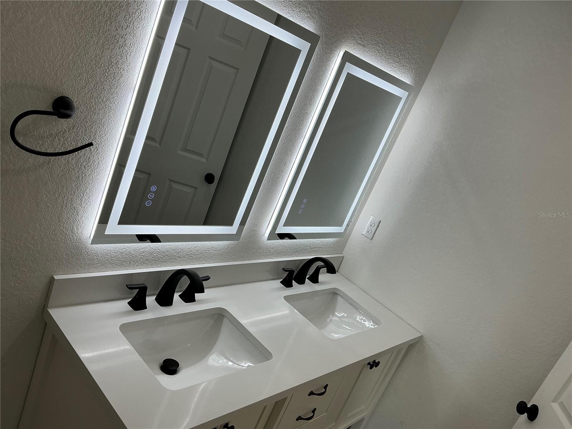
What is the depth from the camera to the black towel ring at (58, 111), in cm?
110.8
